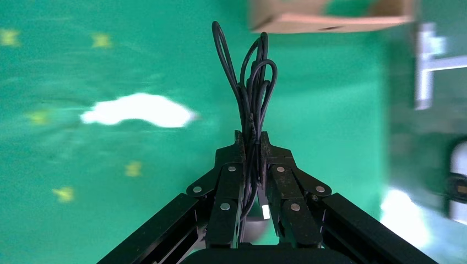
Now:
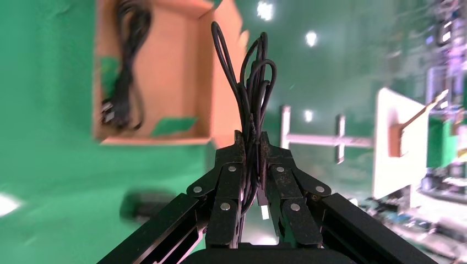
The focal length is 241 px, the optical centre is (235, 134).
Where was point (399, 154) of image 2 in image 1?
out of view
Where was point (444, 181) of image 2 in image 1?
out of view
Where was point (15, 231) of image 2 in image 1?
[187, 137]
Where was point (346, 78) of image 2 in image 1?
out of view
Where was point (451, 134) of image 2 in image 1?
out of view
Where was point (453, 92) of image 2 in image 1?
out of view
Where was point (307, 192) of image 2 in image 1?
on the gripper
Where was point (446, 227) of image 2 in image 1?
out of view
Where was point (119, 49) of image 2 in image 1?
out of view
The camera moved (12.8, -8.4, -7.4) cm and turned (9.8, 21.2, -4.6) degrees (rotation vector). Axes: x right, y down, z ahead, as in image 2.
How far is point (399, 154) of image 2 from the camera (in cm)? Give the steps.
In image 1: out of view, so can't triangulate
Depth ≈ 143.0 cm
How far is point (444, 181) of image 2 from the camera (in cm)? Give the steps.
In image 1: out of view, so can't triangulate
Depth ≈ 299.9 cm
